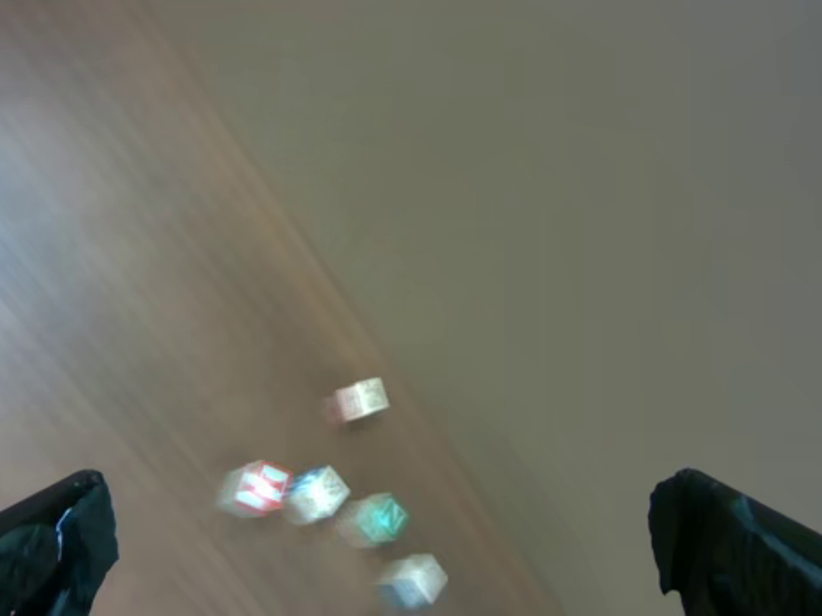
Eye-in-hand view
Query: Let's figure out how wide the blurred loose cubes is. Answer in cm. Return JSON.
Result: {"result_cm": 4.2}
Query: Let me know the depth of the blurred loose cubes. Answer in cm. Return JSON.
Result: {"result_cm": 47.5}
